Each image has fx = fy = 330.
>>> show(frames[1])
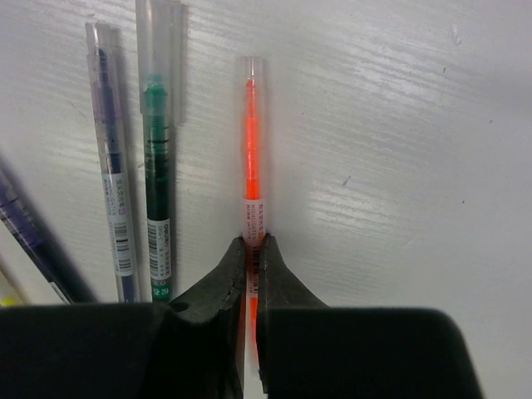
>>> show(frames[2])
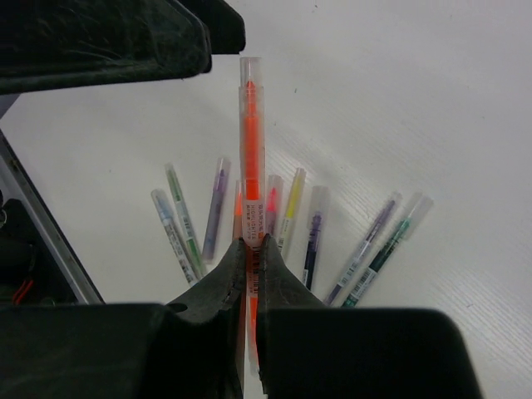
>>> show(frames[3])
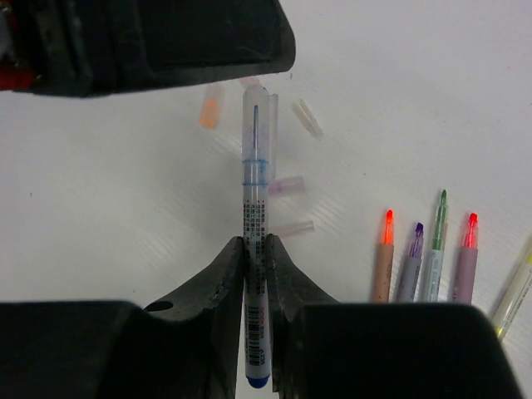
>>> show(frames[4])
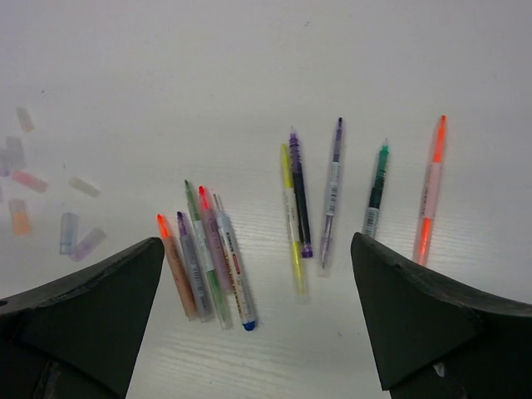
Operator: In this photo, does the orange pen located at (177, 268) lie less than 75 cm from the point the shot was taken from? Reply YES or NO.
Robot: YES
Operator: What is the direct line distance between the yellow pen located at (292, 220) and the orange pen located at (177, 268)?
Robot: Estimated: 11.4 cm.
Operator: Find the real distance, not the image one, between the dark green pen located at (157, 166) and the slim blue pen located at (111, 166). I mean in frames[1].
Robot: That's roughly 2.0 cm.
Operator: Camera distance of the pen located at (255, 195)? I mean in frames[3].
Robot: Estimated at 14.1 cm.
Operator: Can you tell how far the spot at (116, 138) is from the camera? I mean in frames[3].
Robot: That's 29.7 cm.
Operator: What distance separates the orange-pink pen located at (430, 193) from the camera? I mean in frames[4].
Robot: Its depth is about 27.1 cm.
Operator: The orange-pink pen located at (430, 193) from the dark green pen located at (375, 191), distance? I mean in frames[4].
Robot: 4.3 cm or so.
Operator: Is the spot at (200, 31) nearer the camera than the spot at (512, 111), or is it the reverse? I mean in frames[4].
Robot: It's the spot at (512, 111).
